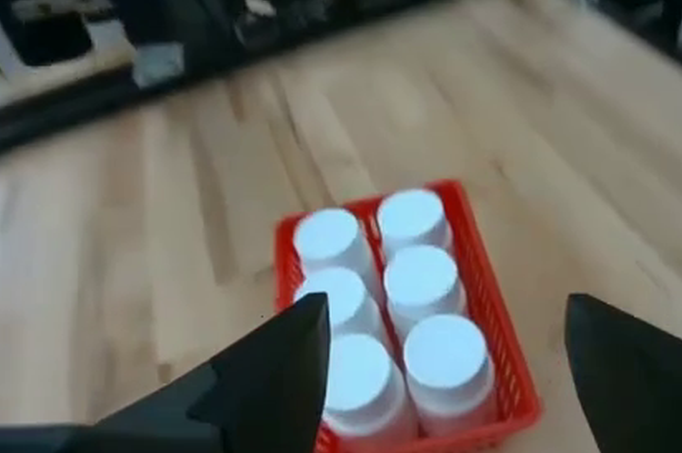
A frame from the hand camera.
(1) Hey, how wide's the white cap located at (446, 349)?
Solution: 1.3 in.
(2) Depth reading at the white cap located at (446, 349)?
Solution: 9.0 in.
(3) Tell me the distance from the viewpoint to the red basket located at (518, 400).
Solution: 9.4 in.
